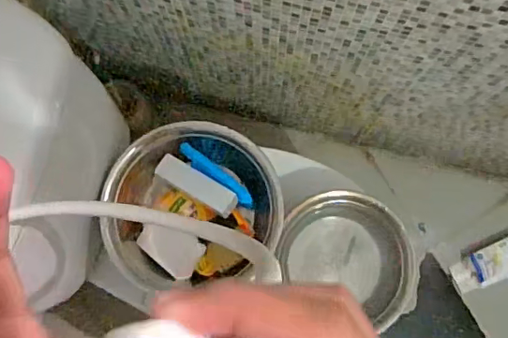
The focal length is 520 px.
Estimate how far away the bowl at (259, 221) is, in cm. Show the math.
Edges: (100, 198), (284, 199)
Actual size ≈ 30.0 cm
Apparent size = sqrt((284 - 100)^2 + (199 - 198)^2) = 184 px
Distance from the camera = focal length * actual size / apparent size = 520 * 30.0 / 184 = 84.8 cm
